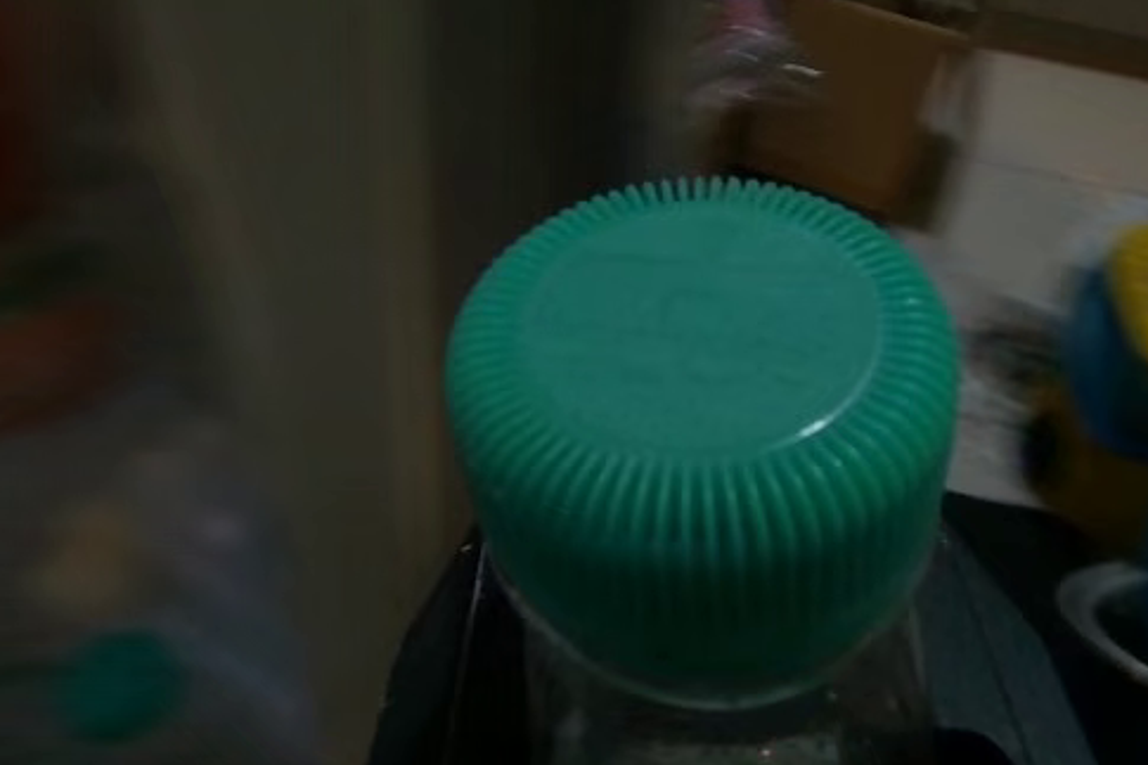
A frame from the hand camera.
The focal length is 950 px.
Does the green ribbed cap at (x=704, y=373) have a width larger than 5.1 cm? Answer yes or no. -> No
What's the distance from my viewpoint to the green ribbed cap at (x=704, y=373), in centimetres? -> About 6.2 cm
